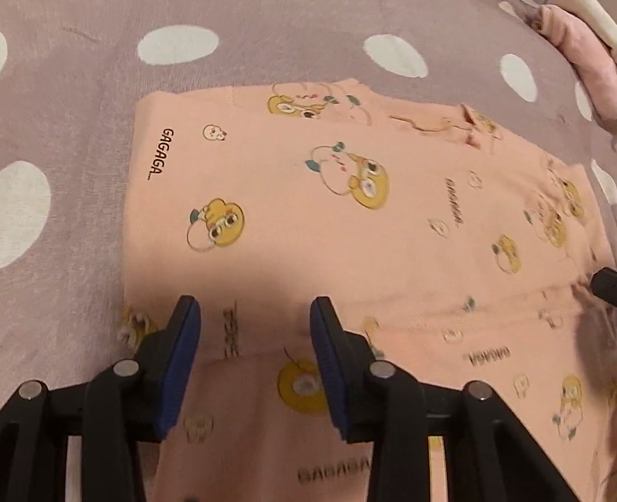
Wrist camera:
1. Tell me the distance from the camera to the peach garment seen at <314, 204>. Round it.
about 0.16 m
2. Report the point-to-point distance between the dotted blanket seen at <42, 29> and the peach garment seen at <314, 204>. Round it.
about 0.28 m
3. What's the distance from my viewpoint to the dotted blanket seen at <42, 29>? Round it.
about 0.17 m
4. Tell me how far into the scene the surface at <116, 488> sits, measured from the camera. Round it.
about 0.04 m
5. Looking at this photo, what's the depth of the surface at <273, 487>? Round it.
about 0.11 m
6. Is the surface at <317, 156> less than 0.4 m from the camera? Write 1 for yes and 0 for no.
1
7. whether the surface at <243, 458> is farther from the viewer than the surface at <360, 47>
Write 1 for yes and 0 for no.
0
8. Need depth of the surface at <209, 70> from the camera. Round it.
about 0.21 m
